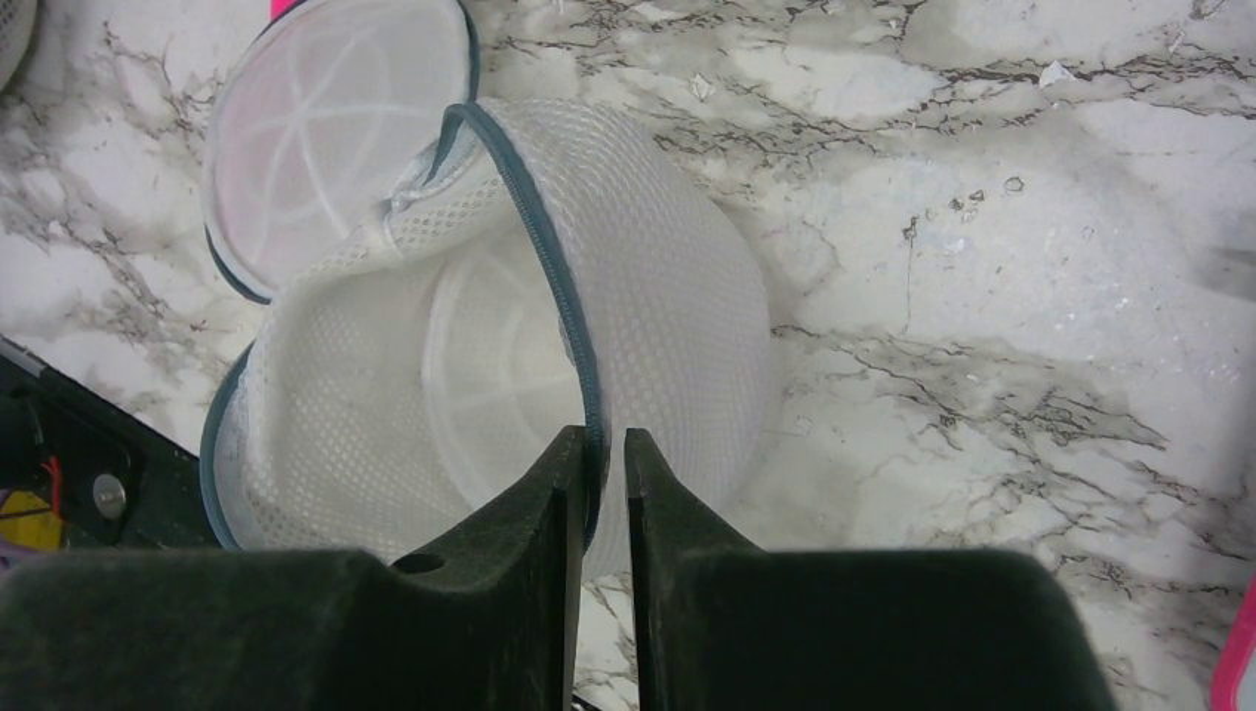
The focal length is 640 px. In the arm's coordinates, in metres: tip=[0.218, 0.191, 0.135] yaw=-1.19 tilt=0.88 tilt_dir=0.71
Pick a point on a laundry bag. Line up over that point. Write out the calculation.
Laundry bag: at (667, 298)
Going straight down, the gripper lands at: (723, 387)
Offset right in the image ≈ 0.008 m (as if seen from straight overhead; perspective puts the point's pixel left of the landing spot)
Offset up in the image ≈ 0.033 m
Image right, in the arm's axes = (cos(yaw), sin(yaw)) = (cos(-1.19), sin(-1.19)) = (0.372, -0.928)
Image up, in the arm's axes = (-sin(yaw), cos(yaw)) = (0.928, 0.372)
Move = offset right × image right + offset up × image up = 0.008 × (0.372, -0.928) + 0.033 × (0.928, 0.372) = (0.034, 0.005) m
Goal = tip + move = (0.218, 0.191) + (0.034, 0.005) = (0.252, 0.196) m
Distance to move = √(0.034² + 0.005²) = 0.034 m
Already lined up (within 0.02 m)? 0.034 ≥ 0.02, so no
